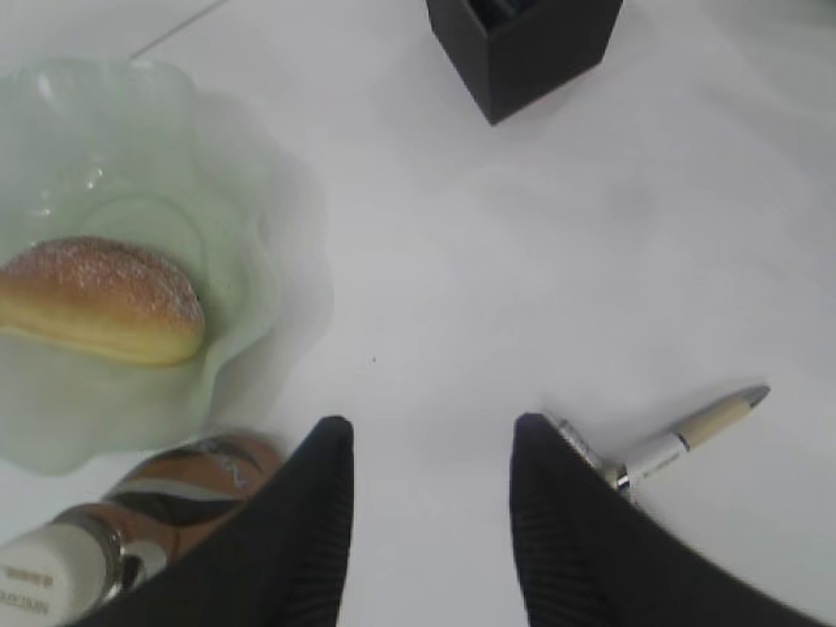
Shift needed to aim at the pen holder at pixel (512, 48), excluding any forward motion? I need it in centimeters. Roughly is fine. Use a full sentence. The sideways and vertical offset from the gripper's axis to the pen holder is 4 cm to the right and 7 cm up.
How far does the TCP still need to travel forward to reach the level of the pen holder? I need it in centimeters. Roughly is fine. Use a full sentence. The approach-axis offset between the TCP and the pen holder is 20 cm.
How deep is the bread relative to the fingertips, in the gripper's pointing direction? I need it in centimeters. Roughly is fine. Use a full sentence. The bread lies ahead of the gripper tips, along the gripper axis, by 19 cm.
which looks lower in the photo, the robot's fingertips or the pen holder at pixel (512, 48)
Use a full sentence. The robot's fingertips are lower in the photo.
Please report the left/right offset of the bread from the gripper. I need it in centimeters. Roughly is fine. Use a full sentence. The left/right displacement of the bread relative to the tool tip is 16 cm to the left.
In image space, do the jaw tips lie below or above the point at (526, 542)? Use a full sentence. In the picture, the jaw tips are above the point at (526, 542).
